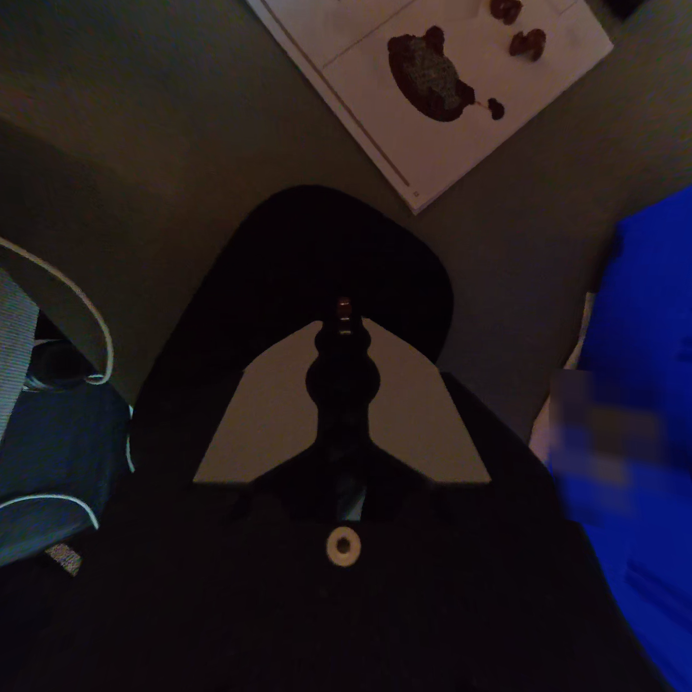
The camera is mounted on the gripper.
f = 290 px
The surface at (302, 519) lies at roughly 0.145 m from the camera.
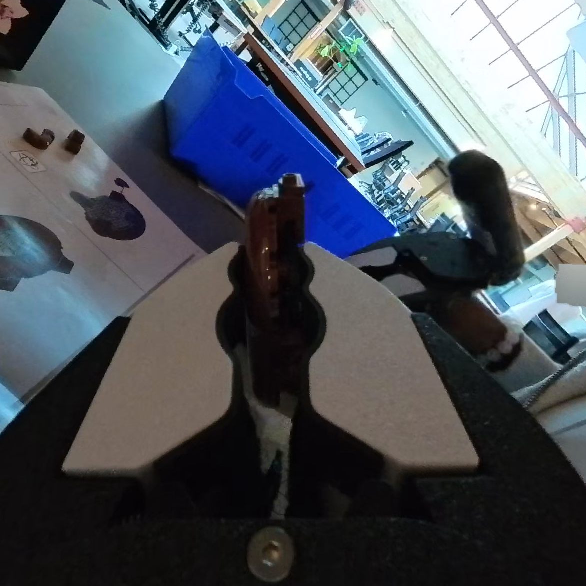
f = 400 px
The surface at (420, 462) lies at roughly 0.066 m from the camera.
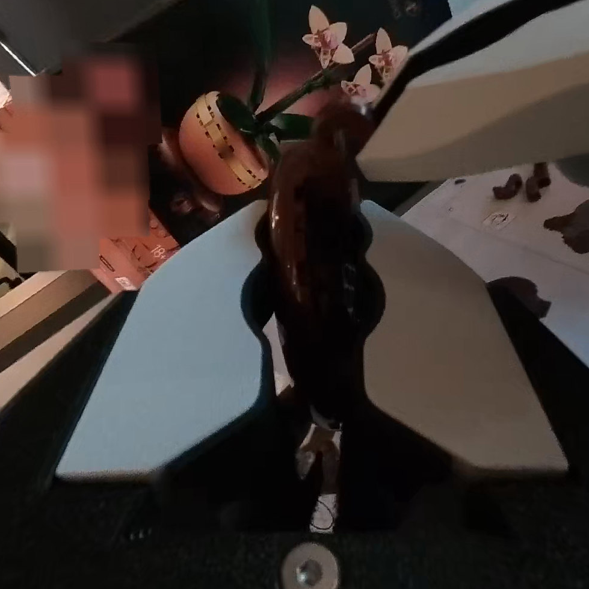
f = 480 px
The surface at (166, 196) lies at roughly 0.279 m from the camera.
